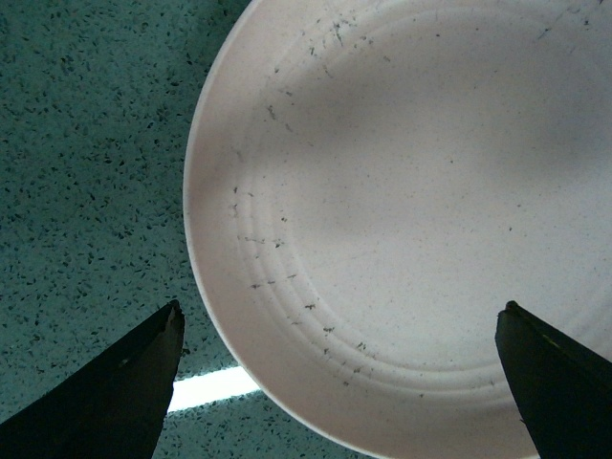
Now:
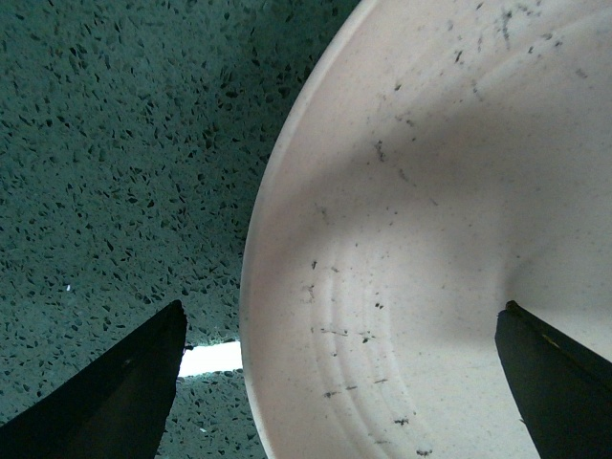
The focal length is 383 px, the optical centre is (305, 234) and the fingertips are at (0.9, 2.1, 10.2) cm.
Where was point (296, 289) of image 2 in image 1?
[224, 206]
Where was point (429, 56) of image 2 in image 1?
[294, 51]
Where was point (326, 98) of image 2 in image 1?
[228, 74]
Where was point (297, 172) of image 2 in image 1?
[215, 122]
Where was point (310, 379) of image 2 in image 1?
[239, 273]
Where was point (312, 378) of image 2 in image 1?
[241, 272]
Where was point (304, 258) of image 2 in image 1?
[228, 185]
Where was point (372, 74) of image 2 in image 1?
[257, 62]
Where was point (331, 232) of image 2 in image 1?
[245, 168]
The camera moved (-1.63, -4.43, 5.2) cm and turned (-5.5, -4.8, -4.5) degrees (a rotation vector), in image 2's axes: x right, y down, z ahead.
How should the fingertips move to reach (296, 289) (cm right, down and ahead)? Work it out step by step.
Match in image 1: (224, 206)
Lens distortion: small
Corrected for the turn = (224, 206) rotated by (5.5, 4.8, 4.5) degrees = (260, 164)
Disparity in y = 164 − 289 = -125 px
Pixels from centre = 164 − 234 = -70 px
Depth = (focal length × move down − pixels from centre × move ahead) ÷ disparity = (383 × (-4.43) − (-70) × 5.2) ÷ (-125) = (-1696.69 − (-364)) ÷ (-125) = -1332.69 ÷ (-125) = 10.7 cm
Right of the camera = (x − centre x) × depth ÷ focal length = (296 − 305) × 10.7 ÷ 383 = -0.3 cm
Down from the camera = (y − centre y) × depth ÷ focal length = (289 − 234) × 10.7 ÷ 383 = 1.5 cm
From the fingertips = (right, down, depth) − fingertips = (-0.3, 1.5, 10.7) − (0.9, 2.1, 10.2) = (-1.2, -0.6, 0.5) cm
Would the fingertips close on that exact spot? maybe
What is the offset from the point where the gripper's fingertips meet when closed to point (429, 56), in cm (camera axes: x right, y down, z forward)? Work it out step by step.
Match in image 1: (294, 51)
Lens distortion: small
Corrected for the turn = (294, 51) rotated by (5.5, 4.8, 4.5) degrees = (343, 4)
Disparity in x = 343 − 429 = -86 px
Pixels from centre = 343 − 305 = 38 px
Depth = (focal length × move right − pixels from centre × move ahead) ÷ disparity = (383 × (-1.63) − 38 × 5.2) ÷ (-86) = (-624.29 − 197.6) ÷ (-86) = -821.89 ÷ (-86) = 9.6 cm
Right of the camera = (x − centre x) × depth ÷ focal length = (429 − 305) × 9.6 ÷ 383 = 3.1 cm
Down from the camera = (y − centre y) × depth ÷ focal length = (56 − 234) × 9.6 ÷ 383 = -4.5 cm
From the fingertips = (right, down, depth) − fingertips = (3.1, -4.5, 9.6) − (0.9, 2.1, 10.2) = (2.2, -6.6, -0.6) cm
Would the fingertips close on that exact spot? no
